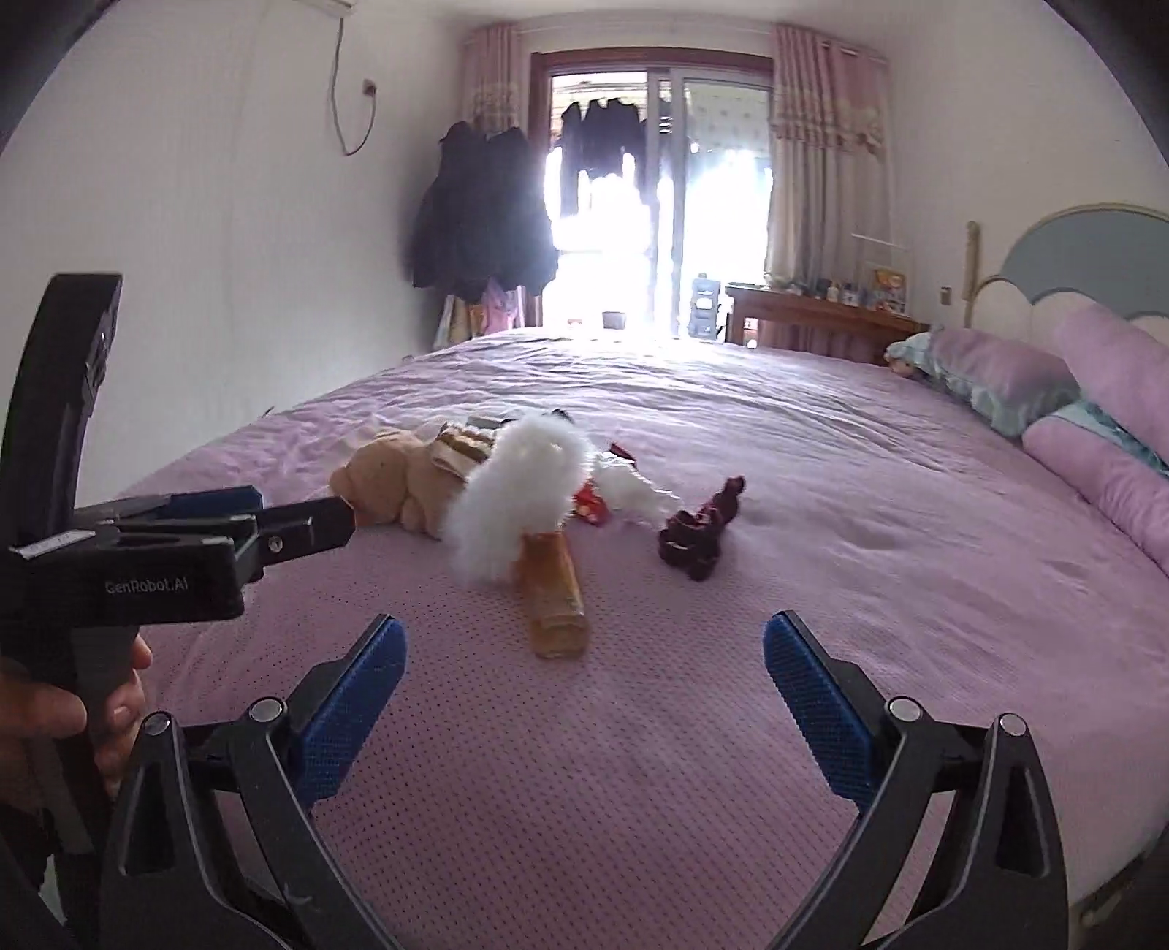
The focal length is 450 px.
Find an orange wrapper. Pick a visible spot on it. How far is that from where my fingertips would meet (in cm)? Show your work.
Where the fingertips would meet: pixel (586, 614), depth ~ 12.9 cm
Orange wrapper: pixel (557, 593), depth ~ 23.2 cm
Ahead = object depth - fingertip depth = 23.2 - 12.9 = 10.3 cm
Right of the fingertips ~ -1.4 cm
Down from the fingertips ~ 1.7 cm
Distance = sqrt(ahead**2 + right**2 + down**2) = sqrt(10.3**2 + (-1.4)**2 + 1.7**2) = 10.5 cm
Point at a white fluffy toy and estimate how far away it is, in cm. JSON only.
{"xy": [523, 487], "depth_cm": 27.0}
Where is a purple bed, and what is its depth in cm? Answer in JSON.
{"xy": [841, 454], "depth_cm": 52.3}
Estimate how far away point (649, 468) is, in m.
0.440
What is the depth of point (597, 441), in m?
0.502
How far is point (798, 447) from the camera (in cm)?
53.1
